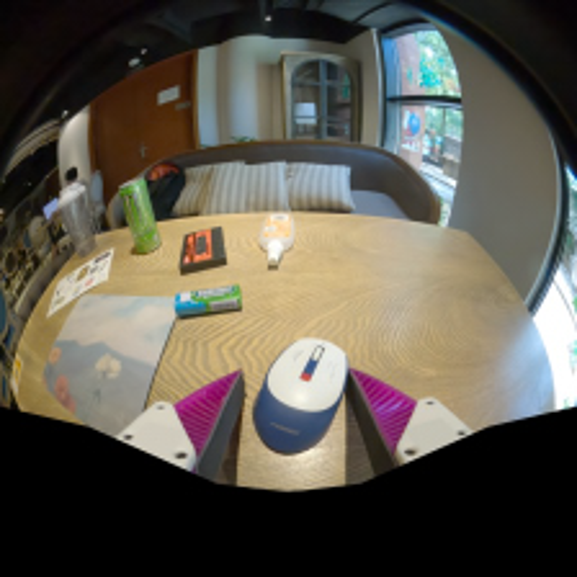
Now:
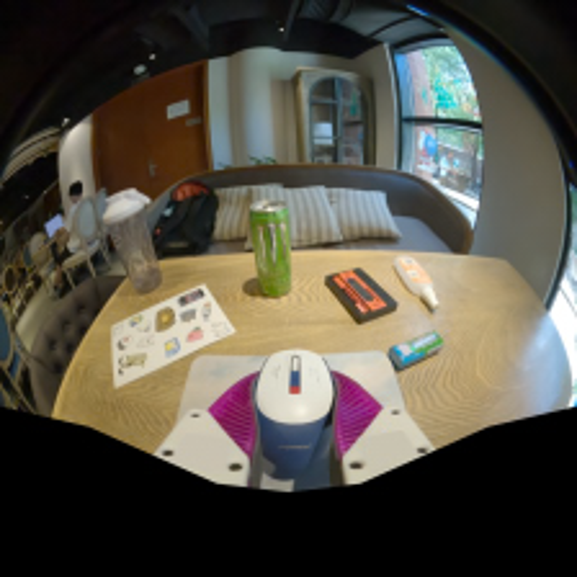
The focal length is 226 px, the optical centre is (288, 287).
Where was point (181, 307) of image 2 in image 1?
[93, 265]
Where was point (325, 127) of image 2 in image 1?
[308, 107]
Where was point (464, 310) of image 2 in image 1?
[328, 271]
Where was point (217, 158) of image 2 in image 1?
[204, 139]
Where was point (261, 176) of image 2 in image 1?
[226, 154]
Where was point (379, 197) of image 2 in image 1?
[341, 171]
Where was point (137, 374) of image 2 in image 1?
[57, 308]
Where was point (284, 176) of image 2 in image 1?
[247, 153]
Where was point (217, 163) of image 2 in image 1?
[203, 143]
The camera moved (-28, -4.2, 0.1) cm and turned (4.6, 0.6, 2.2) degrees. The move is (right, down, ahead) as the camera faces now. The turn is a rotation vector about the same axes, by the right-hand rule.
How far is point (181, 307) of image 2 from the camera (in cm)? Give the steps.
In image 1: (93, 265)
Lens distortion: too large to triangulate
Depth by eye ≈ 37.8 cm
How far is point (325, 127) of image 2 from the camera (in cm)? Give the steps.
In image 1: (308, 107)
Lens distortion: too large to triangulate
Depth by eye ≈ 193.9 cm
